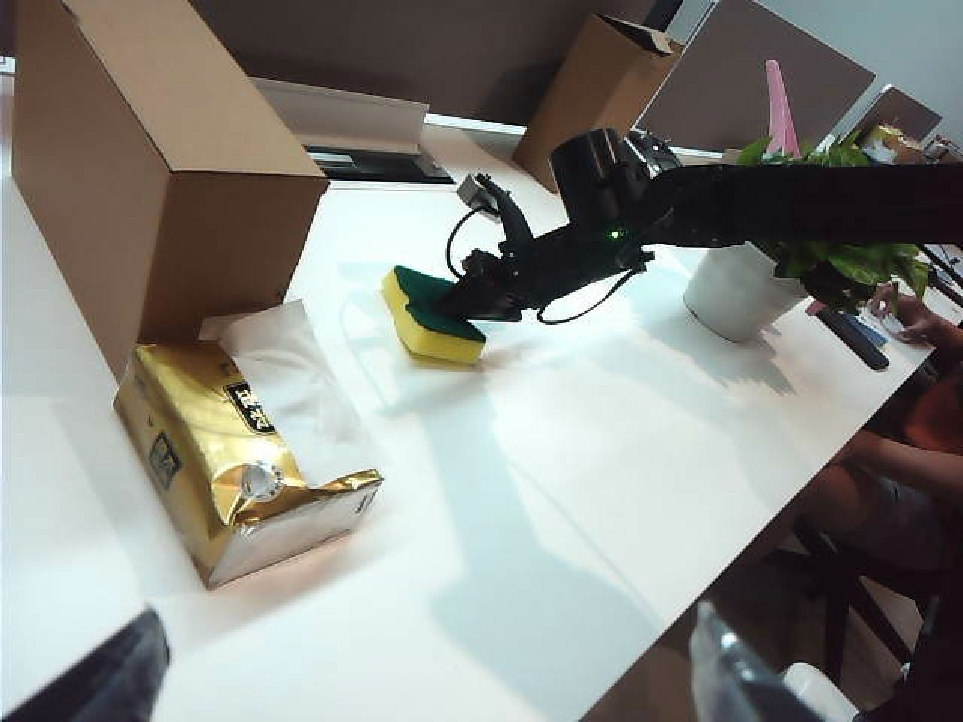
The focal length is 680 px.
- Is the tissue pack less than 20 cm from the gripper's fingertips? Return a boolean.
- False
- need to line the fingers up with the box seen at x=172, y=194, which way, left or right?
- Left
- From the tips of the fingers, how far forward along the approach axis is the box seen at x=172, y=194? Report lengths in cm. No need to be exact.
- 28 cm
